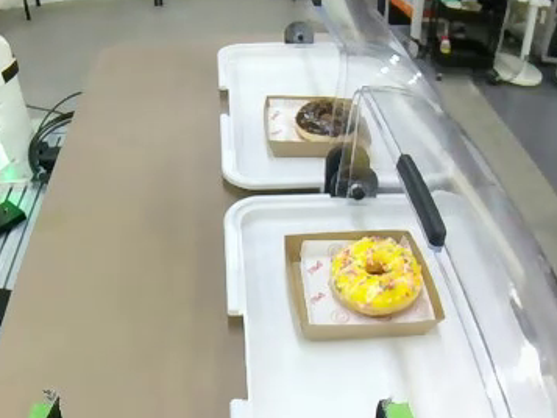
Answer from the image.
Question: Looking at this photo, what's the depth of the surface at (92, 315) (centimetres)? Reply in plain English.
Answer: The range from the camera to the surface at (92, 315) is 55.4 cm.

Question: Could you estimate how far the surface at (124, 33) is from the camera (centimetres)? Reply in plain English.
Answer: The depth of the surface at (124, 33) is 329.8 cm.

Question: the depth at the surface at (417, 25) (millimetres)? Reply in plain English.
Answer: From the lens, the surface at (417, 25) is about 3200 mm away.

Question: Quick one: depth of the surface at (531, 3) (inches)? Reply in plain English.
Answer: Seen from the camera, the surface at (531, 3) lies at a depth of 112.7 in.

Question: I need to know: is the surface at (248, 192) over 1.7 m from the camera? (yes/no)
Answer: No

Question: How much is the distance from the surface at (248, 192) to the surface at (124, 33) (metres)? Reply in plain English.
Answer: Going straight from the surface at (248, 192) to the surface at (124, 33) covers 2.930 m.

